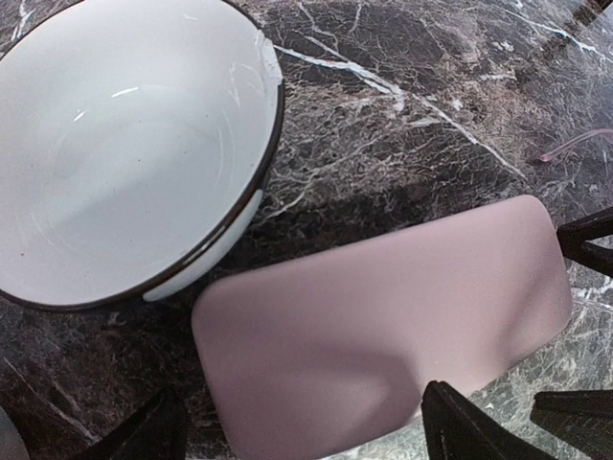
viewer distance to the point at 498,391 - 13.3cm
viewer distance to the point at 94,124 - 11.4cm
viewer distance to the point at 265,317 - 9.9cm
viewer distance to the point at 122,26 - 9.0cm
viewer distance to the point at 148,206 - 12.1cm
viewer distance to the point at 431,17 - 19.2cm
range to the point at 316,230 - 14.0cm
